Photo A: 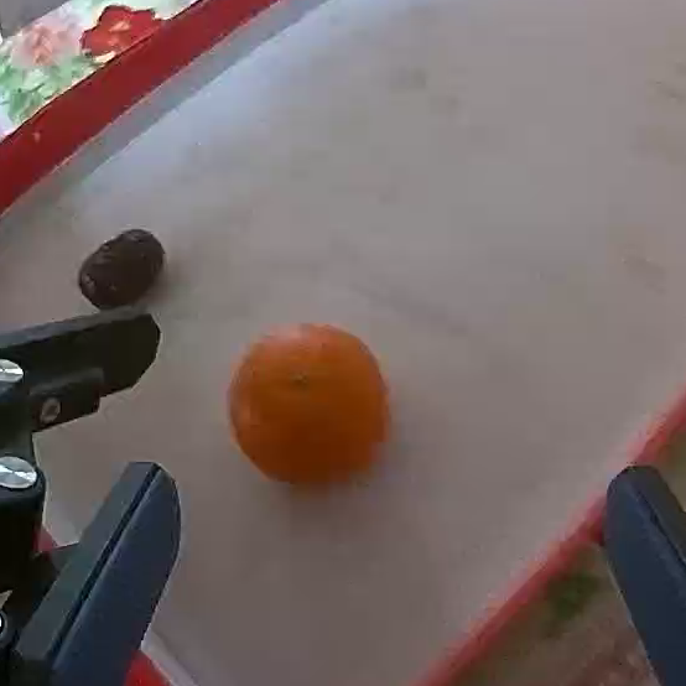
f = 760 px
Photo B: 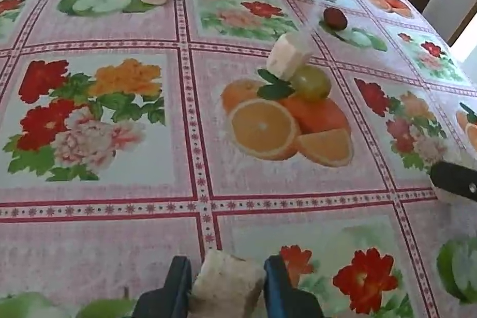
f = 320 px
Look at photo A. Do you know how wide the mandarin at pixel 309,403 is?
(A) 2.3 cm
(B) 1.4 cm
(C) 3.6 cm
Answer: C
